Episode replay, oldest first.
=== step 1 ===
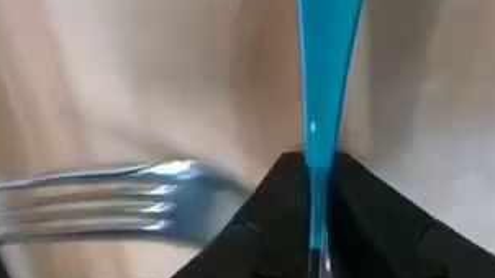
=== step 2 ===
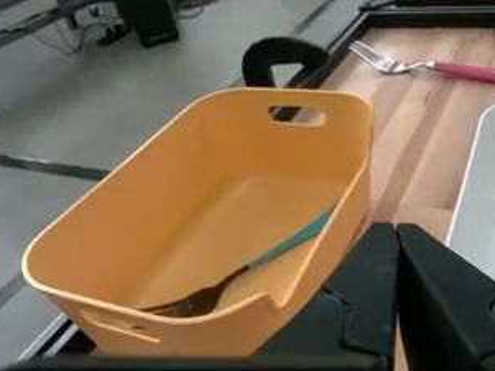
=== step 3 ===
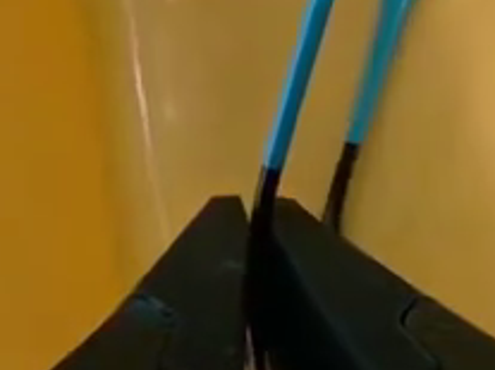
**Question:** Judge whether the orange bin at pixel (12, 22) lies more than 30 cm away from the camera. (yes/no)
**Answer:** no

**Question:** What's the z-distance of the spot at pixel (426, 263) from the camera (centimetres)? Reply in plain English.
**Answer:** The depth is 17.4 cm.

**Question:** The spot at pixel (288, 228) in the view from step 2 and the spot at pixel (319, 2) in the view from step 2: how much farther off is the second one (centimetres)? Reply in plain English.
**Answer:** Close to 316.6 cm.

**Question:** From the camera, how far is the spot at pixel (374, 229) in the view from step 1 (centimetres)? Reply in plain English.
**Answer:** 7.3 cm from the camera.

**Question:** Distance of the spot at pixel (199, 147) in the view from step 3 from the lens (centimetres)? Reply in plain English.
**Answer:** 19.5 cm.

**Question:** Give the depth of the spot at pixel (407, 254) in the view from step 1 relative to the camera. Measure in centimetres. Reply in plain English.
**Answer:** Somewhere near 6.6 cm.

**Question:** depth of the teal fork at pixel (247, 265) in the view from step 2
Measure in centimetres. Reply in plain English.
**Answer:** 35.7 cm from the camera.

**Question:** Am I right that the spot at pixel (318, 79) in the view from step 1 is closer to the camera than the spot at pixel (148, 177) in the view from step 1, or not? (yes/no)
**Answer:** yes

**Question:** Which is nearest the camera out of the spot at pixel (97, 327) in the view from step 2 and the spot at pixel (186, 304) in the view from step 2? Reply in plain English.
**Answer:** The spot at pixel (97, 327) in the view from step 2.

